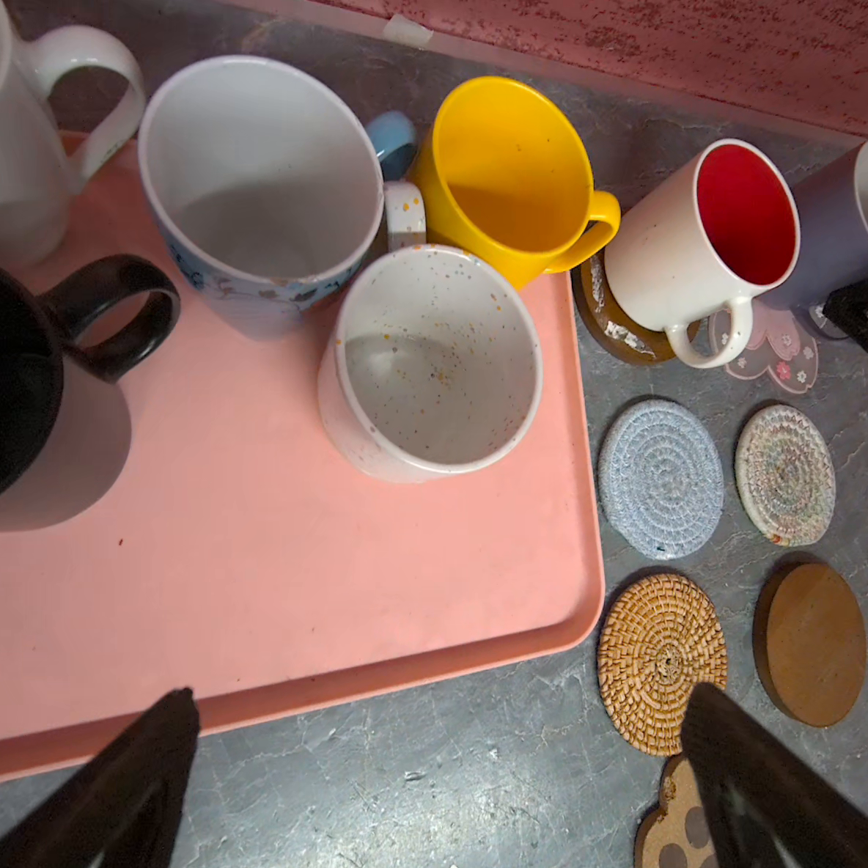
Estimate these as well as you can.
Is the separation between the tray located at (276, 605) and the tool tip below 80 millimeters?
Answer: no
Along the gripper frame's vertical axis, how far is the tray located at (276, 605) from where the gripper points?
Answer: 101 millimeters down
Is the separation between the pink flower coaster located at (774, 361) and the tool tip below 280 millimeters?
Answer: no
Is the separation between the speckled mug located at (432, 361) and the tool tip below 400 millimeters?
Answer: yes
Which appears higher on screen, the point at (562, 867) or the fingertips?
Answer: the fingertips
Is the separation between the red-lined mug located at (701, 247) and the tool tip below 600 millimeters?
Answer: yes
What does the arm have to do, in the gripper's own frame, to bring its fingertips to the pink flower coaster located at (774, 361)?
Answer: 279 millimeters right / 47 millimeters down / 325 millimeters forward
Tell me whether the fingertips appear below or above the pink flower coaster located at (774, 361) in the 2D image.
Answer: below
